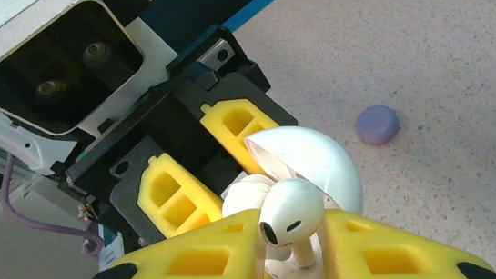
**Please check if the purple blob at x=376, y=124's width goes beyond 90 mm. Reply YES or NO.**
NO

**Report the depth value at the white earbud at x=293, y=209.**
79 mm

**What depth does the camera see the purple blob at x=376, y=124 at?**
416 mm

